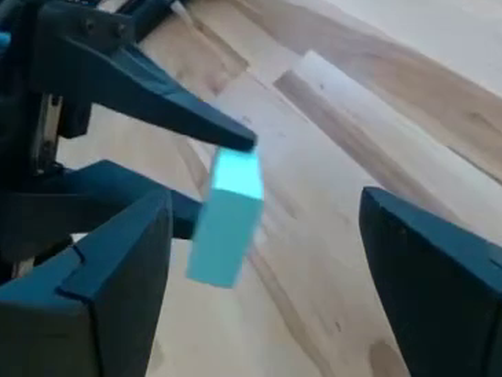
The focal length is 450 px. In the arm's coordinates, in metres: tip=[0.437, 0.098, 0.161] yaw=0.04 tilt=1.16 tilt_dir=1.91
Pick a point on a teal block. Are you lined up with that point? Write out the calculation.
Teal block: pixel (215, 226)
Where the gripper would land if it went straight down: (443, 355)
Error right in the picture ≈ -0.021 m
Error up in the picture ≈ 0.003 m
Picture right, in the arm's axes = (cos(yaw), sin(yaw)) = (cos(0.04), sin(0.04)) = (0.999, 0.040)
Picture up, in the arm's axes = (-sin(yaw), cos(yaw)) = (-0.040, 0.999)
Move = error right · picture right + error up · picture up = -0.021 · (0.999, 0.040) + 0.003 · (-0.040, 0.999) = (-0.021, 0.002) m
New position = tip + move = (0.437, 0.098) + (-0.021, 0.002) = (0.416, 0.100) m
Length of the move = √((-0.021)² + 0.002²) = 0.021 m
Lined up (within 0.02 m)? 0.021 ≥ 0.02, so no
